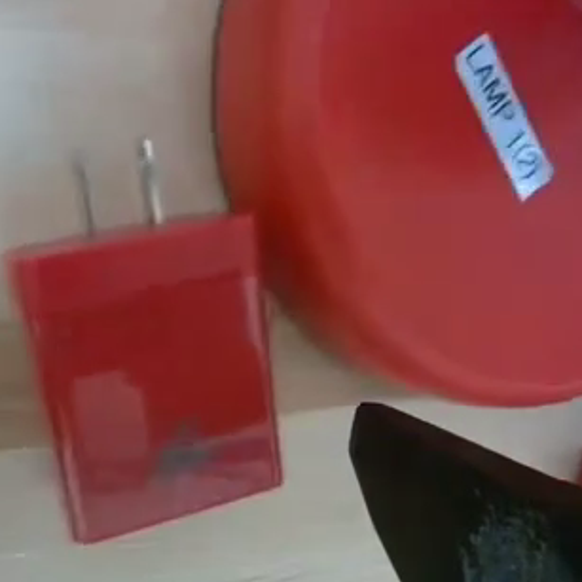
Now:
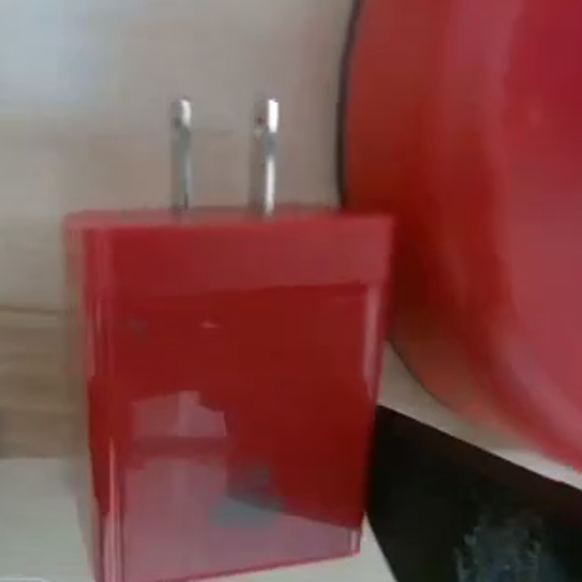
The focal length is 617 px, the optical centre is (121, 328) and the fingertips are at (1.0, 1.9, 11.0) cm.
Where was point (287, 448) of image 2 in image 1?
[206, 408]
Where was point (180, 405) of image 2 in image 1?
[113, 387]
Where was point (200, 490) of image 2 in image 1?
[140, 448]
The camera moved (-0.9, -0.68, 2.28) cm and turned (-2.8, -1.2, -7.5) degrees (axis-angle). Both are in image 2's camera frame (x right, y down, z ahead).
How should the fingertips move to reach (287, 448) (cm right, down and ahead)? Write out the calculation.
Same point in image 1: (206, 408)
Lens distortion: small
With the camera's turn undone = (206, 408) rotated by (2.8, 1.2, 7.5) degrees = (209, 389)
Disparity in x = 209 - 287 = -78 px
Pixels from centre = 209 - 121 = 88 px
Depth = (focal length * move right - pixels from centre * move ahead) / disparity = (617 * (-0.9) - 88 * 2.28) / (-78) = (-555.3 - 200.64) / (-78) = -755.94 / (-78) = 9.7 cm
Right of the camera = (x - centre x) * depth / focal length = (287 - 121) * 9.7 / 617 = 2.6 cm
Down from the camera = (y - centre y) * depth / focal length = (448 - 328) * 9.7 / 617 = 1.9 cm
Offset = (right, down, depth) - fingertips = (2.6, 1.9, 9.7) - (1.0, 1.9, 11.0) = (1.6, 0.0, -1.3) cm
Between the fingers? yes
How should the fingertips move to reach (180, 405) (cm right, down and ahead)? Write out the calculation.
Same point in image 1: (113, 387)
Lens distortion: small
With the camera's turn undone = (113, 387) rotated by (2.8, 1.2, 7.5) degrees = (120, 356)
Disparity in x = 120 - 180 = -60 px
Pixels from centre = 120 - 121 = -1 px
Depth = (focal length * move right - pixels from centre * move ahead) / disparity = (617 * (-0.9) - (-1) * 2.28) / (-60) = (-555.3 - (-2.28)) / (-60) = -553.02 / (-60) = 9.2 cm
Right of the camera = (x - centre x) * depth / focal length = (180 - 121) * 9.2 / 617 = 0.9 cm
Down from the camera = (y - centre y) * depth / focal length = (405 - 328) * 9.2 / 617 = 1.1 cm
Offset = (right, down, depth) - fingertips = (0.9, 1.1, 9.2) - (1.0, 1.9, 11.0) = (-0.1, -0.8, -1.8) cm
Between the fingers? maybe
